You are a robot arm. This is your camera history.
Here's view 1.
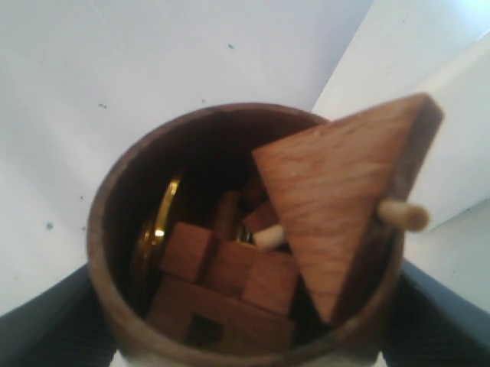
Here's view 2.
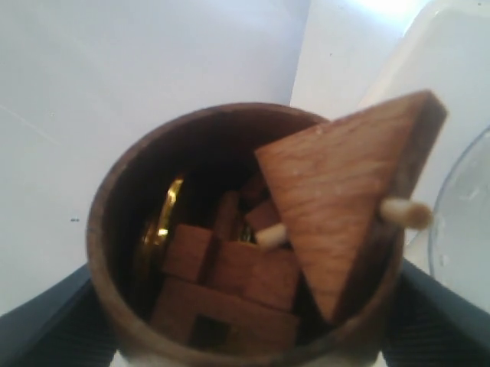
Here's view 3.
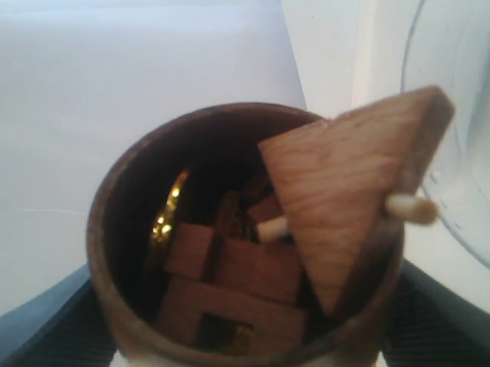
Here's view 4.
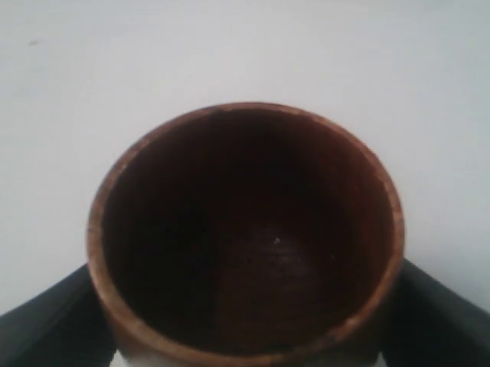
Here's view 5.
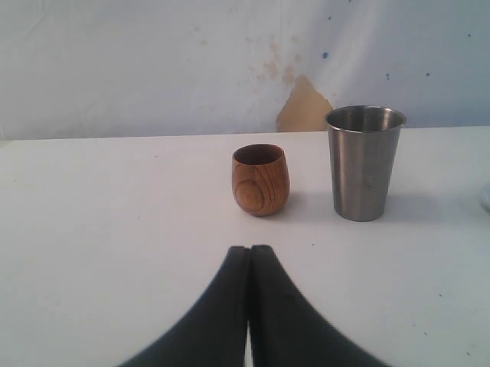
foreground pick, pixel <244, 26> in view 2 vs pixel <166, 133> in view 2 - Pixel <166, 133> in view 2
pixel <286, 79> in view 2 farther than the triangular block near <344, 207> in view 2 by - 0.610 m
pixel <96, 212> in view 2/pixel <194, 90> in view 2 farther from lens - Pixel <194, 90> in view 2
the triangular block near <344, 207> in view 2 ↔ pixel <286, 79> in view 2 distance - 0.636 m
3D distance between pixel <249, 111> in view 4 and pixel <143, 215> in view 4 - 0.043 m
